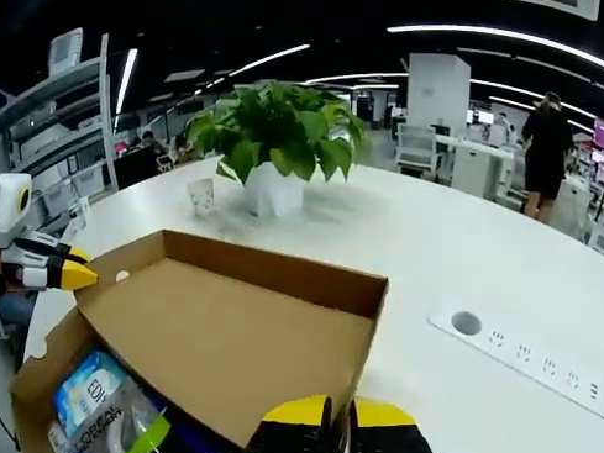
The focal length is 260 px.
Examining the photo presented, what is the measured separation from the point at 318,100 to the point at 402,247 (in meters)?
0.325

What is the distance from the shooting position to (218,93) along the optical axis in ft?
18.262

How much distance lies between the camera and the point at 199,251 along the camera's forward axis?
293 millimetres

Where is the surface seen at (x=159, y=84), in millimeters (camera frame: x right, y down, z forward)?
(-3300, -3398, 4732)

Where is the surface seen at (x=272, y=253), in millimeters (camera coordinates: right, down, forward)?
(-28, 25, 241)

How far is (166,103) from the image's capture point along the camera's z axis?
5171 mm

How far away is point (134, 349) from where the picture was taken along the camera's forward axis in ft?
0.537

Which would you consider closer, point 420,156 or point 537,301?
point 537,301

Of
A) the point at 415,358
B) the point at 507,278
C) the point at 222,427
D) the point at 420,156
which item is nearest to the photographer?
the point at 222,427

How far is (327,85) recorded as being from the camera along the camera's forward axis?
5457mm

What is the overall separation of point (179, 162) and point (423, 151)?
4518 mm

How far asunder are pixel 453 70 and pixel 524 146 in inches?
132.56

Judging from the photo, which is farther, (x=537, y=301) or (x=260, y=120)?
(x=260, y=120)

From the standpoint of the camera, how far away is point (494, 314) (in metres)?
0.262

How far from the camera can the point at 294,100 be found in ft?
1.513

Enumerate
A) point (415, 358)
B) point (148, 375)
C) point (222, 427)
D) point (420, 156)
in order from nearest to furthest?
point (222, 427)
point (148, 375)
point (415, 358)
point (420, 156)

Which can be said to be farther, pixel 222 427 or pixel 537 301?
pixel 537 301

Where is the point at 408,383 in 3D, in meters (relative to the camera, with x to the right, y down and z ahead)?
(0.099, 0.146, 0.199)

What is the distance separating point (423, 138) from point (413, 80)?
2849mm

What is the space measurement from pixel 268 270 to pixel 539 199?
2697 mm

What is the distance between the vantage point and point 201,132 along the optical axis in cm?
49.3

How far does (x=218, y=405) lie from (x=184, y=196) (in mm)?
813

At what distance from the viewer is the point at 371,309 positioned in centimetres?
20.4
